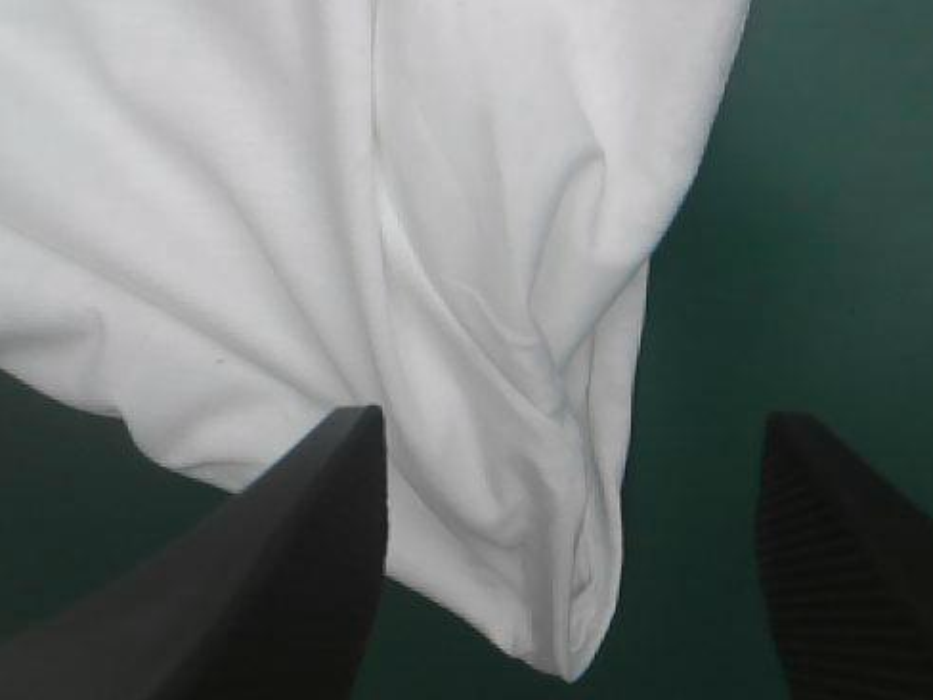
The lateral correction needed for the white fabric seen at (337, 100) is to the left.
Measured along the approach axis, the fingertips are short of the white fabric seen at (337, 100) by 12.2 centimeters.
